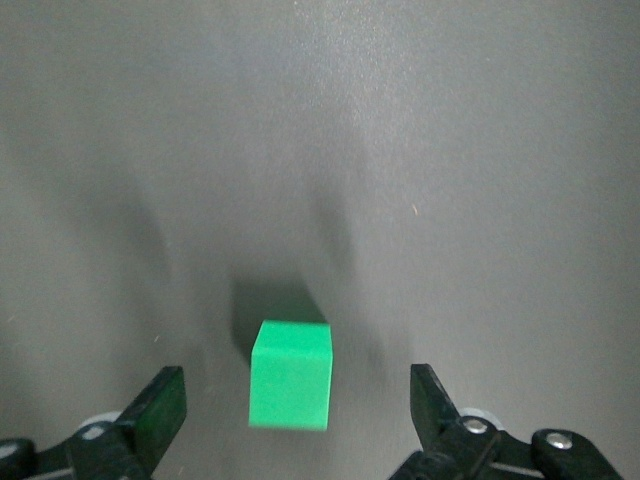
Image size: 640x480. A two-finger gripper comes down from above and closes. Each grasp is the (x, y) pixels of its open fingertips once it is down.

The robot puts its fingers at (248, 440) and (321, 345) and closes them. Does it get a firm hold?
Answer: No

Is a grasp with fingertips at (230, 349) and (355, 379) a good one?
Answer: Yes

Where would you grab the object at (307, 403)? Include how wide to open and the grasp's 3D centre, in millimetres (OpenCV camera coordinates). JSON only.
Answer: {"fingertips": [[234, 358], [349, 366]], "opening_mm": 57, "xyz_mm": [-15, 58, 191]}

